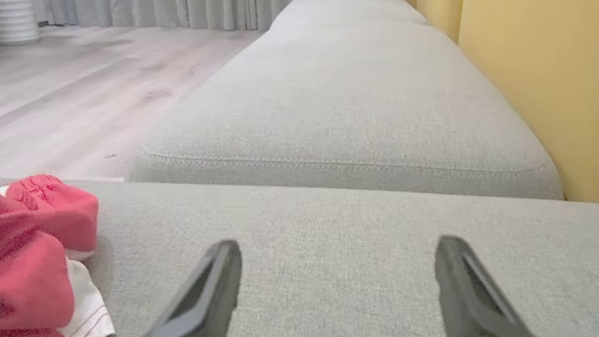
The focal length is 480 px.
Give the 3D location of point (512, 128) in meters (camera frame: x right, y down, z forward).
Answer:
(0.285, -0.053, 0.637)

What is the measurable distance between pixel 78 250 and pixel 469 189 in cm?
42.5

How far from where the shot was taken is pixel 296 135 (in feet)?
2.003

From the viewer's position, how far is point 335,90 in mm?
724

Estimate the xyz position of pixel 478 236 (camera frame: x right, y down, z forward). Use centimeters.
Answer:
(12.8, 4.9, 33.4)

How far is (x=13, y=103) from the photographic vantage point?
2011mm

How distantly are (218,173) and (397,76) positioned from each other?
0.368 meters

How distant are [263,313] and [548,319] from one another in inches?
6.10

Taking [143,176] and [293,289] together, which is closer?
[293,289]

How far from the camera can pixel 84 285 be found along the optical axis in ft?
0.875

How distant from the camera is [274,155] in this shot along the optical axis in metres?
0.589

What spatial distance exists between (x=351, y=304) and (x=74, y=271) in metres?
0.154

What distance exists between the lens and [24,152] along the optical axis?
5.028ft

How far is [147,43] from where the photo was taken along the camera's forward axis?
321.6 cm

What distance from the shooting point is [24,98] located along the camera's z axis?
2.092 metres

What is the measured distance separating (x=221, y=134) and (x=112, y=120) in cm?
130.7

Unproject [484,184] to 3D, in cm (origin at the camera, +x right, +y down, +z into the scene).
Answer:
(21.6, 1.9, 55.1)

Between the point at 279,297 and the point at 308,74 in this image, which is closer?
the point at 279,297

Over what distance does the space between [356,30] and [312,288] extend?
3.423 feet

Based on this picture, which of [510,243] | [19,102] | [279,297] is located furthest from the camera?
[19,102]

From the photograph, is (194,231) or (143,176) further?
(143,176)

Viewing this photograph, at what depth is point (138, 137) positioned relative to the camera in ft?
5.362

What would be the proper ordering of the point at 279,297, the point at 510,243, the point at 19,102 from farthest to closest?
the point at 19,102
the point at 510,243
the point at 279,297
